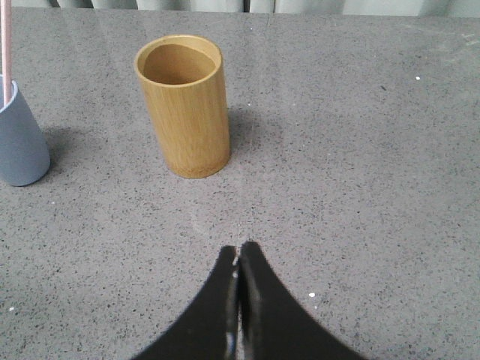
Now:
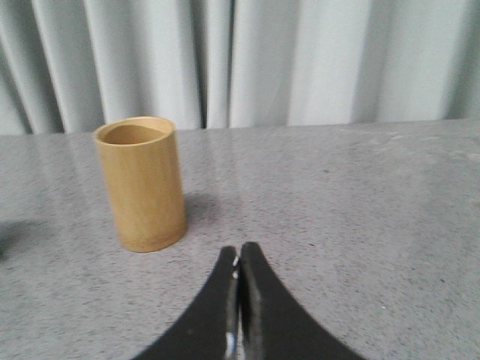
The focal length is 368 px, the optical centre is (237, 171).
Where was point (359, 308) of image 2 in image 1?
[398, 263]
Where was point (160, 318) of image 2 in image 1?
[211, 253]
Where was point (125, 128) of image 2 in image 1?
[166, 48]
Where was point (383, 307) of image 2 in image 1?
[422, 266]
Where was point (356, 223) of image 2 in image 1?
[408, 162]
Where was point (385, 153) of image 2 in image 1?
[455, 67]
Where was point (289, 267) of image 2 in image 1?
[333, 210]
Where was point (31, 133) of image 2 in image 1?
[56, 6]
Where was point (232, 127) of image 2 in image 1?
[278, 12]
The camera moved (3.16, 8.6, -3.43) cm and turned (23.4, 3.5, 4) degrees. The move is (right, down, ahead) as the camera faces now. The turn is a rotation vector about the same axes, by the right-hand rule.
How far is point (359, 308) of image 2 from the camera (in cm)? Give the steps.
In image 1: (398, 263)
Lens distortion: small
Corrected for the turn = (398, 263) rotated by (-23.4, -3.5, -4) degrees = (415, 432)
Parallax in y = 432 − 308 = 124 px
Pixels from centre = 432 − 171 = 261 px
Depth = (focal length × move down − pixels from centre × move ahead) ÷ parallax = (368 × 8.6 − 261 × (-3.43)) ÷ 124 = (3164.8 − (-895.23)) ÷ 124 = 4060.03 ÷ 124 = 32.7 cm
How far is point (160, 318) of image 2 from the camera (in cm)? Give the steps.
In image 1: (211, 253)
Lens distortion: small
Corrected for the turn = (211, 253) rotated by (-23.4, -3.5, -4) degrees = (193, 442)
Parallax in y = 442 − 318 = 124 px
Pixels from centre = 442 − 171 = 271 px
Depth = (focal length × move down − pixels from centre × move ahead) ÷ parallax = (368 × 8.6 − 271 × (-3.43)) ÷ 124 = (3164.8 − (-929.53)) ÷ 124 = 4094.33 ÷ 124 = 33.0 cm
